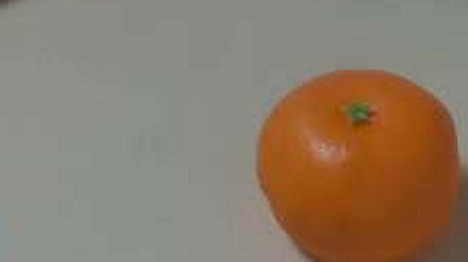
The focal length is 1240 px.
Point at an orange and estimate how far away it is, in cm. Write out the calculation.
Location: (360, 168)
Endpoints: (258, 172), (458, 172)
Size in the image = 458 - 258 = 200 px
True size: about 7.4 cm
Distance from the camera = focal length * true size / size in the image = 1240 * 7.4 / 200 = 45.9 cm
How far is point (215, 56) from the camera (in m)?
0.547
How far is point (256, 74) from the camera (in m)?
0.539
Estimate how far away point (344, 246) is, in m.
0.444
